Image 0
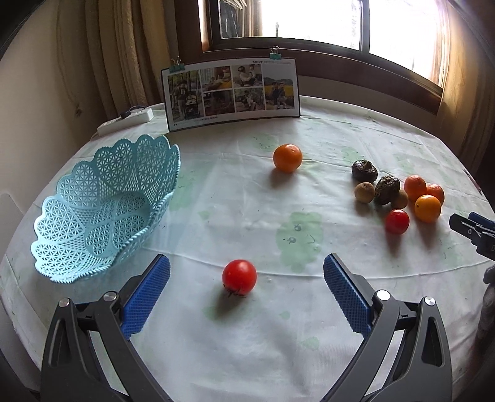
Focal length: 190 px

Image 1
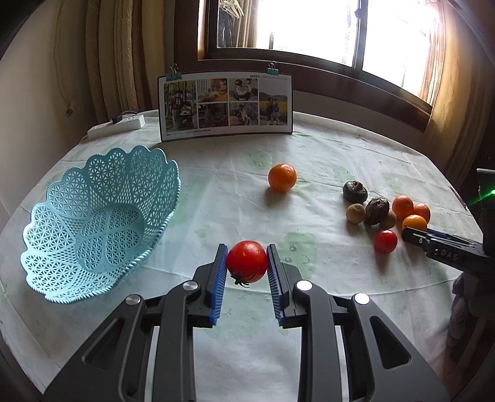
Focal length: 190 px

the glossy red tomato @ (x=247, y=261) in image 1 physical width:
25mm
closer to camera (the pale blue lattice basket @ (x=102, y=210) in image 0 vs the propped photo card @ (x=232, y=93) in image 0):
the pale blue lattice basket
